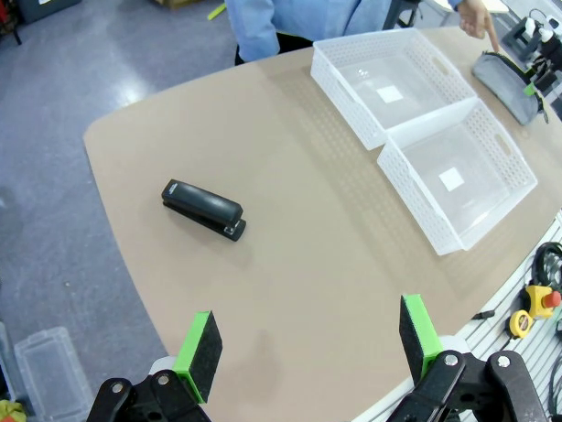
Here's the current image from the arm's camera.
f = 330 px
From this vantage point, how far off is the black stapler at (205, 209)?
408 millimetres

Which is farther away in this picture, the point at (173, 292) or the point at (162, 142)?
the point at (162, 142)

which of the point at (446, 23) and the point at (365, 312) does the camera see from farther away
the point at (446, 23)

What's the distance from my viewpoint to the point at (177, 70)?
1727 millimetres

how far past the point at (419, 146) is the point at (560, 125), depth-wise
175 millimetres

